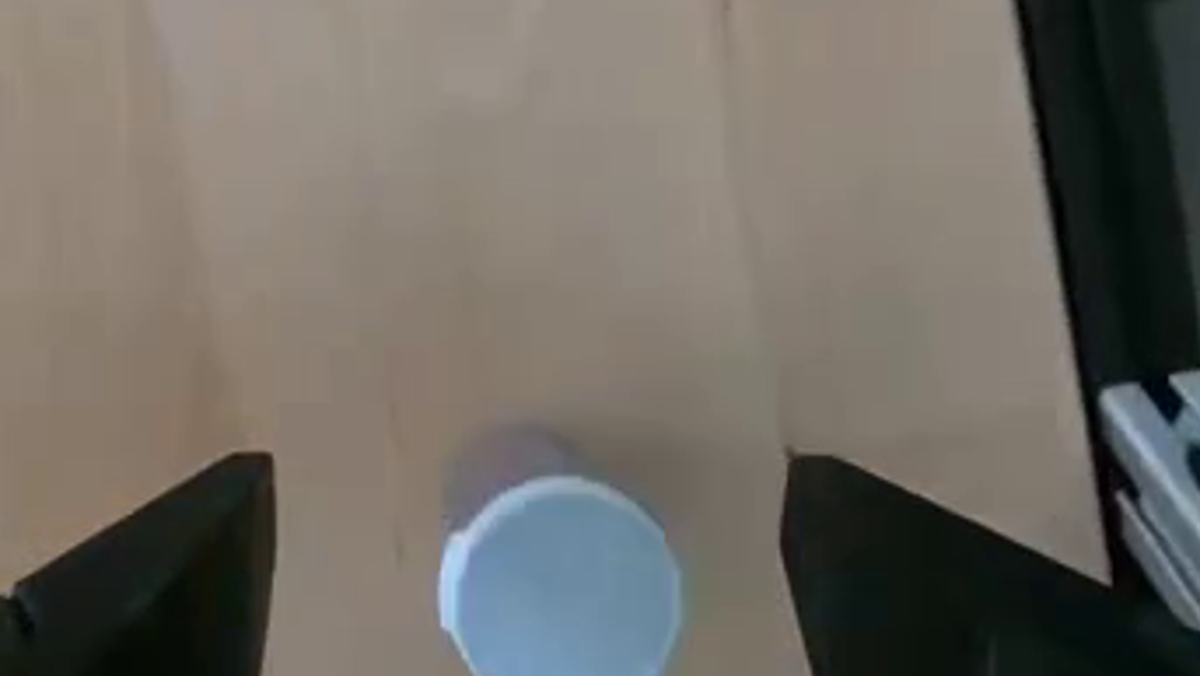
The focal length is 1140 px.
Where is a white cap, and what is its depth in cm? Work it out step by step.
Position in the image: (561, 572)
Opposite edges: (467, 658), (663, 537)
Size in pixels = sqrt((663 - 467)^2 + (658 - 537)^2) = 230 px
Actual size: about 2.7 cm
Depth = focal length * actual size / size in pixels = 1140 * 2.7 / 230 = 13.4 cm
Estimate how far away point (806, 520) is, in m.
0.101
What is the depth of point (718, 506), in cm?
20.0
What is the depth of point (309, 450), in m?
0.195
